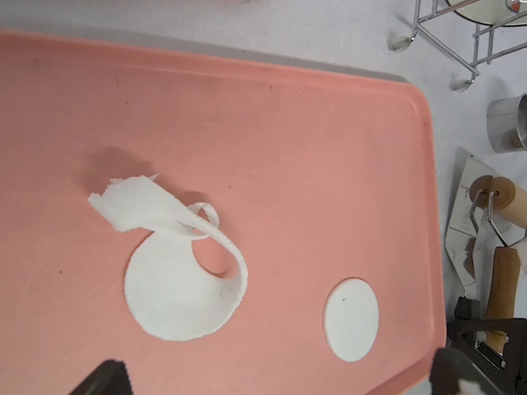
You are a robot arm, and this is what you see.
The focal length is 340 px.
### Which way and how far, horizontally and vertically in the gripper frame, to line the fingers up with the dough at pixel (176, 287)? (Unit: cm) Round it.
left 5, down 7

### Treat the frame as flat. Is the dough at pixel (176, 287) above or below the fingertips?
above

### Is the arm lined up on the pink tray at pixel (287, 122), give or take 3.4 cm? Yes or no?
yes

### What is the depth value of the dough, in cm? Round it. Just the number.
21

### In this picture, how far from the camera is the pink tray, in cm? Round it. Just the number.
27

